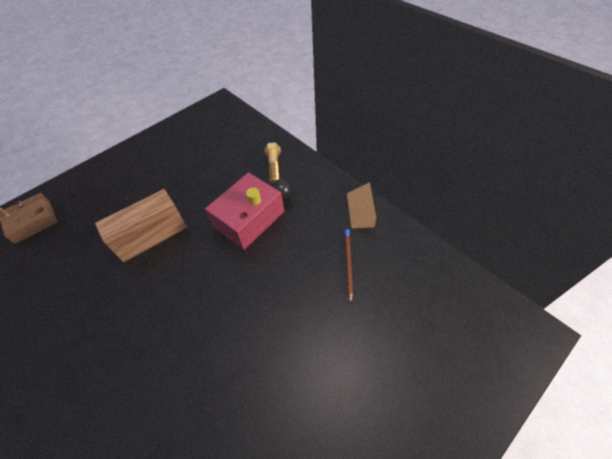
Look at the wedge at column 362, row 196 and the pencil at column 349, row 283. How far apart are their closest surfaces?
~1.0 cm
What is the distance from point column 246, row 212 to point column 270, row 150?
~20.4 cm
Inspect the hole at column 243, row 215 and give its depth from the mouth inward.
~1.0 cm
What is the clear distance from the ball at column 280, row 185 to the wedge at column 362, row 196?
~11.4 cm
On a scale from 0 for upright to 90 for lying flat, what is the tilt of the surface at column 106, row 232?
~89°
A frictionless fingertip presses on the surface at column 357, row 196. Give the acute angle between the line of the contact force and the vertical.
~34°
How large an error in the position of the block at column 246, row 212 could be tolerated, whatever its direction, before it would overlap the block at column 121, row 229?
~5.3 cm
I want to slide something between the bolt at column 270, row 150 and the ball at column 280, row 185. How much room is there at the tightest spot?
~0.9 cm
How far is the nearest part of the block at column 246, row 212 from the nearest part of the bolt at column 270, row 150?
~3.2 cm
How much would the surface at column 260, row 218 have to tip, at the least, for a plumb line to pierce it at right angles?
~90°
